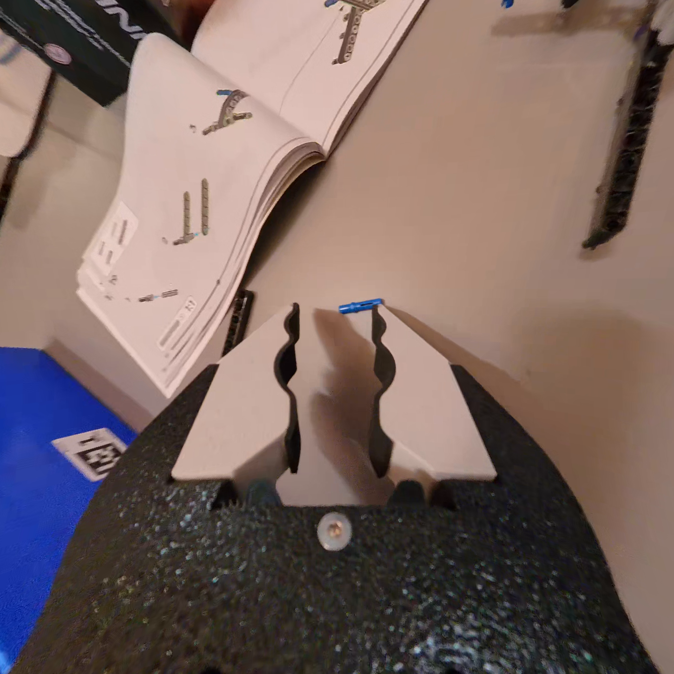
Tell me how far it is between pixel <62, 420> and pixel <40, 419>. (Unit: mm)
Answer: around 11 millimetres
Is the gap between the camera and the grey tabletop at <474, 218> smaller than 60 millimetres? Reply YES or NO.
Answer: NO
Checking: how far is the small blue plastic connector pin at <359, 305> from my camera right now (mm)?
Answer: around 155 millimetres
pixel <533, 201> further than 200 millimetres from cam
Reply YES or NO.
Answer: NO
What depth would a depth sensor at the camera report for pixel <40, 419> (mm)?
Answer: around 174 millimetres
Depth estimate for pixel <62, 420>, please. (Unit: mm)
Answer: around 183 millimetres
